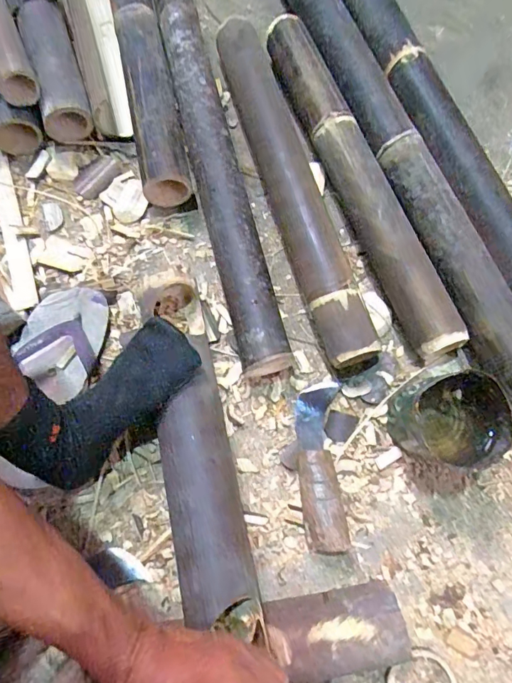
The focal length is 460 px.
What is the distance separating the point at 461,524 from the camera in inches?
21.39

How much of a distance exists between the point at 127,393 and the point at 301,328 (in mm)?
241

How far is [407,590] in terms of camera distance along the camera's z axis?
0.52m

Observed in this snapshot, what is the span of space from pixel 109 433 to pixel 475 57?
0.77 m

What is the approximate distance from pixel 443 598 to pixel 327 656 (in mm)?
156

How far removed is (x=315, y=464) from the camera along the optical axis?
53.3 centimetres

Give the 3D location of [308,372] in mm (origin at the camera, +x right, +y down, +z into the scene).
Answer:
(69, 40, 592)

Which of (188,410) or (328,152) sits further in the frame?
(328,152)

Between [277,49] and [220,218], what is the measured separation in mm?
291

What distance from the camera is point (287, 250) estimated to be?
2.099 ft

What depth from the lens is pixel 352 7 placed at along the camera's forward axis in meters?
0.78

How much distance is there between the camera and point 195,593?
17.46 inches

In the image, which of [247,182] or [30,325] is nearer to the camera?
[30,325]

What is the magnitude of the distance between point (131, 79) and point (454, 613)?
80.7 centimetres

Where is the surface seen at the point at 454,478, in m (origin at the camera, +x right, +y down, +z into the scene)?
(0.241, 0.167, 0.555)

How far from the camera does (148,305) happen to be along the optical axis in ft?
1.95

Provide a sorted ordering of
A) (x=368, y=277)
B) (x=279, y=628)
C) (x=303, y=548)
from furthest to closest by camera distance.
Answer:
(x=368, y=277), (x=303, y=548), (x=279, y=628)

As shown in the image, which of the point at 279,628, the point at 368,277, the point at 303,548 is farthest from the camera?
the point at 368,277

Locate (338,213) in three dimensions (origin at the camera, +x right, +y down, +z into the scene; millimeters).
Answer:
(120, -185, 661)

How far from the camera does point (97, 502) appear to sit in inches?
21.77

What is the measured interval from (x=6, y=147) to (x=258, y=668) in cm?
73.9

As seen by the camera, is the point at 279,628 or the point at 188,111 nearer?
the point at 279,628
